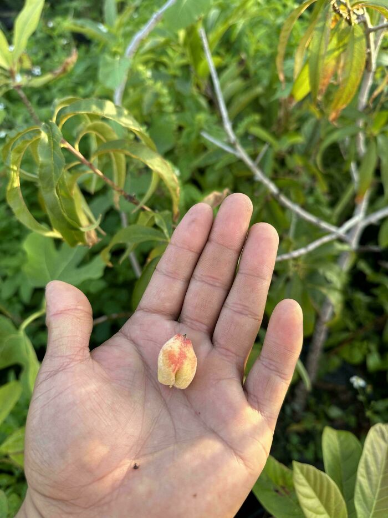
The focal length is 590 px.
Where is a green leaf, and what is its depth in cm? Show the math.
Position in the image: (53, 183)
Edges: (44, 124), (70, 244)
Apparent size = √((70 - 44)² + (244 - 124)²) = 123 px
True size ≈ 9.3 cm
Distance = focal length × true size / apparent size = 590 × 9.3 / 123 = 44.6 cm
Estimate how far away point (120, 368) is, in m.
0.49
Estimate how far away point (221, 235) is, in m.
0.51
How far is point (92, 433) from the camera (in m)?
0.45
